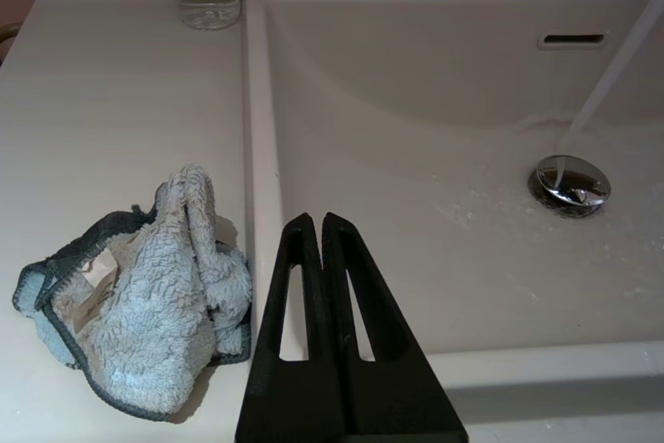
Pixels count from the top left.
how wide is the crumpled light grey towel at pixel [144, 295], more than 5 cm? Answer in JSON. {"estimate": true}
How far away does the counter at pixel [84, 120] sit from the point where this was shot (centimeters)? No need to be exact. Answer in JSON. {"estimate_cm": 38}
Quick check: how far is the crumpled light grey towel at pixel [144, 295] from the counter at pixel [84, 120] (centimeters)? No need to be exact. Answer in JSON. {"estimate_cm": 25}
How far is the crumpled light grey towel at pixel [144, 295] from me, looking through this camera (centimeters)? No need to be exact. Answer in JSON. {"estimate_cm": 19}
